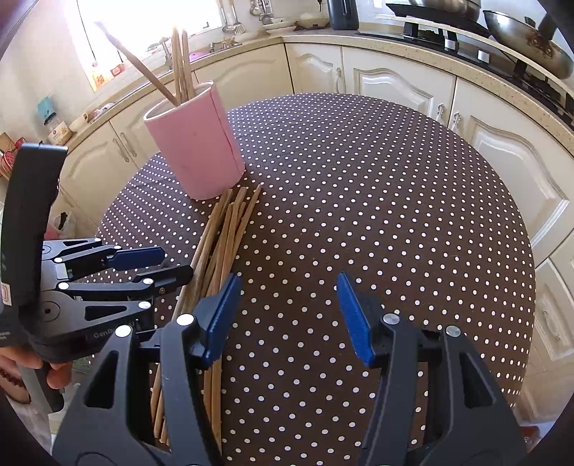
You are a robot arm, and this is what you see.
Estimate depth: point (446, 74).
29.9 centimetres
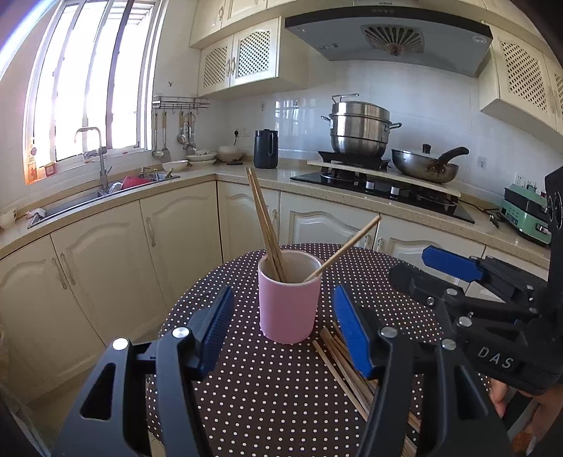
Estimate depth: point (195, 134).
136.4 centimetres
